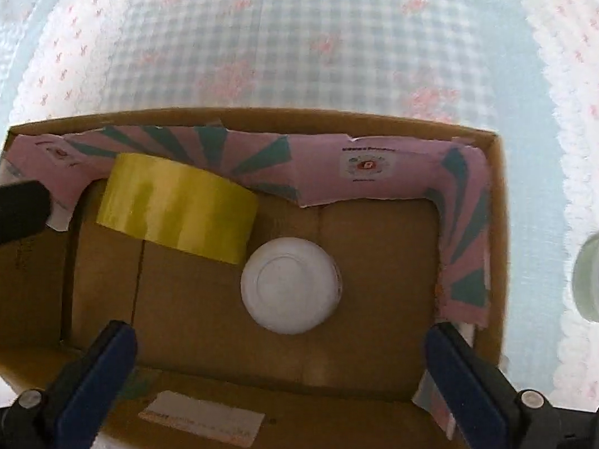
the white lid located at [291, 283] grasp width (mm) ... 53
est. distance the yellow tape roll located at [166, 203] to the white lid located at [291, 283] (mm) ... 76
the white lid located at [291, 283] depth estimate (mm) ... 177
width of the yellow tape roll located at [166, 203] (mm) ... 42
